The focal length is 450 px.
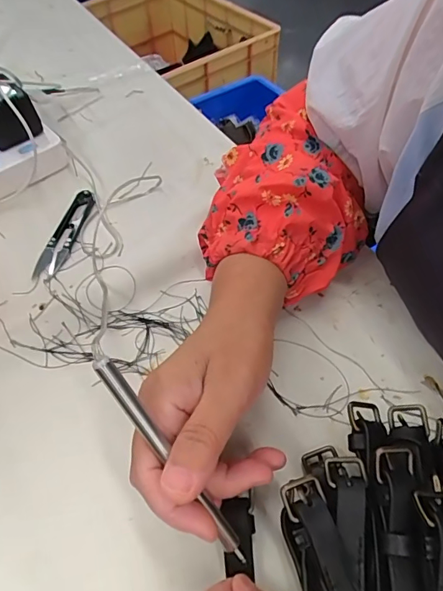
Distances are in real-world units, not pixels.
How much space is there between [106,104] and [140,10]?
44.30 inches

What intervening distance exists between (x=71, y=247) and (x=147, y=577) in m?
0.253

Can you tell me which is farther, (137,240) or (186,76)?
(186,76)

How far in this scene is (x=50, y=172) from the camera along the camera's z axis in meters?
0.441

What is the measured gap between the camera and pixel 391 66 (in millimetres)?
265

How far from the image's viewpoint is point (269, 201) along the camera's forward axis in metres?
0.307

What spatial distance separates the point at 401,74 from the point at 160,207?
0.228 m

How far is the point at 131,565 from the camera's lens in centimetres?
25.8

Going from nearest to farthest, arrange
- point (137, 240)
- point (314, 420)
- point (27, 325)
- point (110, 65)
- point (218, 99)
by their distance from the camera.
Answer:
point (314, 420)
point (27, 325)
point (137, 240)
point (110, 65)
point (218, 99)

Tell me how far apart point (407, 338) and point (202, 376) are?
0.570 feet

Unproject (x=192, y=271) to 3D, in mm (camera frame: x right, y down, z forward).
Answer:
(-24, -19, 373)

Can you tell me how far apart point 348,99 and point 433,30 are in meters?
0.076

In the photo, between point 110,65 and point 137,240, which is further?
point 110,65

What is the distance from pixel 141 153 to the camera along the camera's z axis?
46.9cm

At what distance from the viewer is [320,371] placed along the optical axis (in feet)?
1.053

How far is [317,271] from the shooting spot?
1.079 ft

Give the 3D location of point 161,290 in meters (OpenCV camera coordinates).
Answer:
(-0.048, -0.004, 0.363)

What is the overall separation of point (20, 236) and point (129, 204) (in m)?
0.102

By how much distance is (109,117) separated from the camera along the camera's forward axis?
50.5cm

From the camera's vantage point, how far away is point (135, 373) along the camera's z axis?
1.068 feet

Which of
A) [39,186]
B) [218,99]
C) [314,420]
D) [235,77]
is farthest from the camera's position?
[235,77]

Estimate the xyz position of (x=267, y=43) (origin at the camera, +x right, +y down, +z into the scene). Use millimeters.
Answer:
(127, -695, 1240)

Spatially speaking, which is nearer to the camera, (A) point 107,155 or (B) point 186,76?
(A) point 107,155
